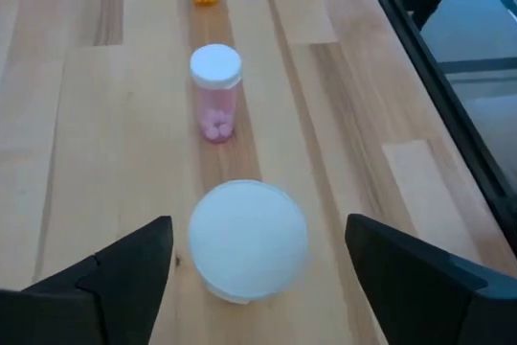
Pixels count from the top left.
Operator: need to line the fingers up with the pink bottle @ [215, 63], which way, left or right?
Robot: left
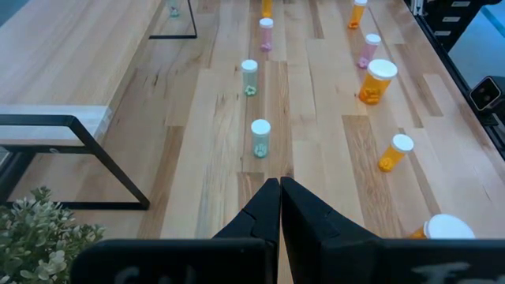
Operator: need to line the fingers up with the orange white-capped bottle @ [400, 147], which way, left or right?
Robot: right
